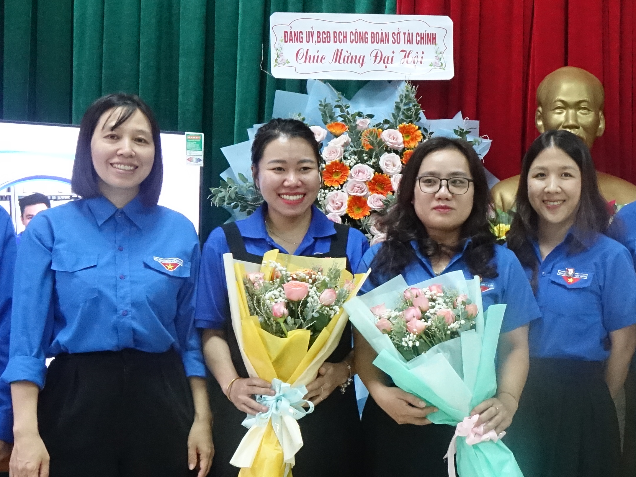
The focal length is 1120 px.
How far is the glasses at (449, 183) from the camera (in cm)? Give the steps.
Edge pixels: (415, 183), (474, 185)
Actual size ≈ 14.6 cm
Size in pixels = √((474 − 415)² + (185 − 183)²) = 59 px
Depth = focal length × actual size / size in pixels = 1120 × 14.6 / 59 = 277.2 cm
